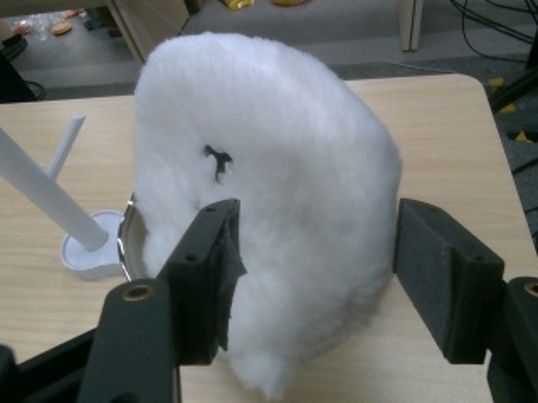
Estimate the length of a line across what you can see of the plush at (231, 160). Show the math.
Real size ≈ 12.7 cm
Edges: (146, 64), (368, 316)
Size in the image = √((368 − 146)² + (316 − 64)²) = 336 px
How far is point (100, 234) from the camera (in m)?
0.287
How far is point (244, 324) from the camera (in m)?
0.134
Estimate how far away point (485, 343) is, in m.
0.072
